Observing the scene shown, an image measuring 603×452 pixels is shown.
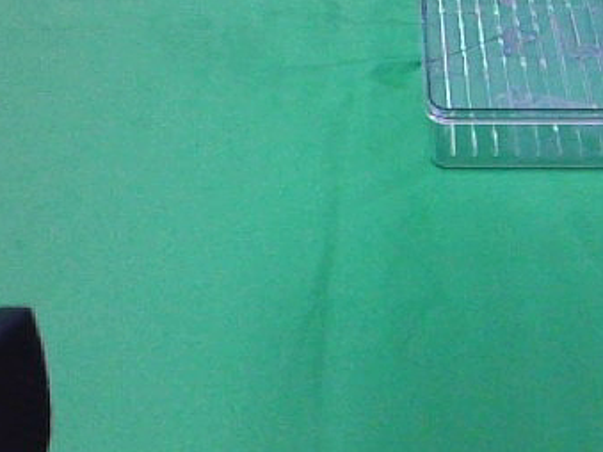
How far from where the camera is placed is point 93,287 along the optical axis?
0.41m

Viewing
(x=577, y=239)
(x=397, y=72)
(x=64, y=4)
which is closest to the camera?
(x=577, y=239)

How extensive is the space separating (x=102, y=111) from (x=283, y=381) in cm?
18.3

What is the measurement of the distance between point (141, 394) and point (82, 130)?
15.1 centimetres

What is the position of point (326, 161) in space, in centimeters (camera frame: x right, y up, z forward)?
(1.3, 3.3, 44.7)

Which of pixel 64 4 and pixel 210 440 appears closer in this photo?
pixel 210 440

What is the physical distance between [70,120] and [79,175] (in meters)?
0.04

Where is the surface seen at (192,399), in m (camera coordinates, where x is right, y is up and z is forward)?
(-0.044, -0.071, 0.382)

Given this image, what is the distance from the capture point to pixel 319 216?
429 mm

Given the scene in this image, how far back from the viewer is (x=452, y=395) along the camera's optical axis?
375 millimetres

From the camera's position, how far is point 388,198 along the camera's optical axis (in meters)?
0.43

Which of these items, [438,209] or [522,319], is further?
[438,209]

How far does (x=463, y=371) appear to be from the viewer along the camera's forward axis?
381mm

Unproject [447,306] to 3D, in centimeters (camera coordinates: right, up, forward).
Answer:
(6.6, -3.7, 39.8)

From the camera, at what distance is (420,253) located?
414 millimetres

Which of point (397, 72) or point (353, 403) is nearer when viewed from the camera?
point (353, 403)

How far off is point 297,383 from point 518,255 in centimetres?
11.8

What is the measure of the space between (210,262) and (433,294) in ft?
0.34

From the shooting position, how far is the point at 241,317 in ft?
1.32

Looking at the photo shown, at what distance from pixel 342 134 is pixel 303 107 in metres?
0.03

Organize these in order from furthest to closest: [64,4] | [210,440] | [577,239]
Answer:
[64,4] → [577,239] → [210,440]

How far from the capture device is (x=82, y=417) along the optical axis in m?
0.38

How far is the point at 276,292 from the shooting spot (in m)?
0.41
